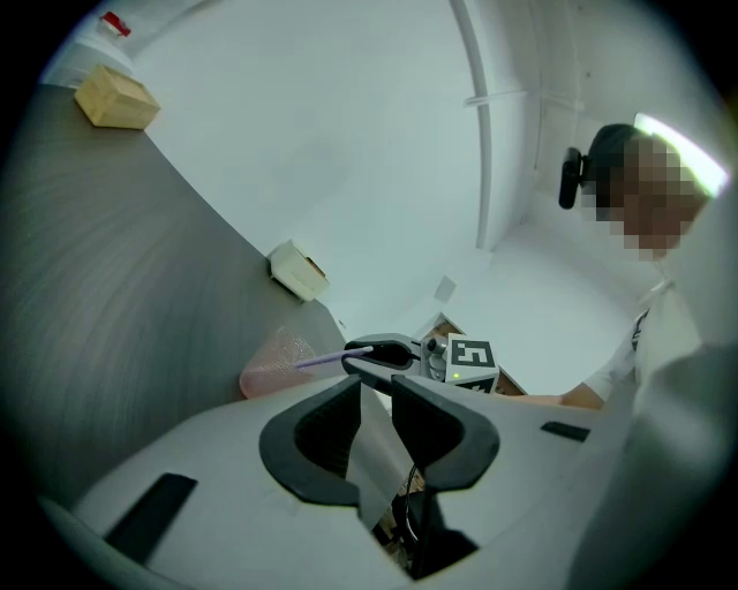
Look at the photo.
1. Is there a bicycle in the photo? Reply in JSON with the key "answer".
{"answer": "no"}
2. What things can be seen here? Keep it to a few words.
Gripper, cup, thin stick, boxes, table, person
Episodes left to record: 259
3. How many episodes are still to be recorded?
There are 259 episodes left to record.
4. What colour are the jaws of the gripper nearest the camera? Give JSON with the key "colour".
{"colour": "black"}
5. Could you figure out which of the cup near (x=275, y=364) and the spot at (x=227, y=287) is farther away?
spot at (x=227, y=287)
